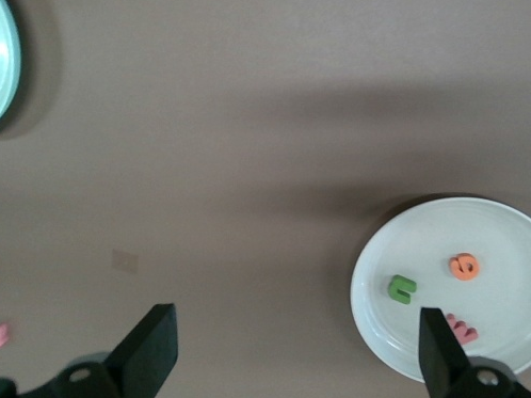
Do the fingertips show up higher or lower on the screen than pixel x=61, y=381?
Higher
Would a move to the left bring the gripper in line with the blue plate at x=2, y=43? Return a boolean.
True
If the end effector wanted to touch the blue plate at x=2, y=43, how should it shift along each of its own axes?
Left: 29.8 cm, up: 14.8 cm and forward: 24.7 cm
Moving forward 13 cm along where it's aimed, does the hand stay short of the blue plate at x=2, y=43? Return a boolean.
True
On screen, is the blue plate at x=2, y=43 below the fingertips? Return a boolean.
False
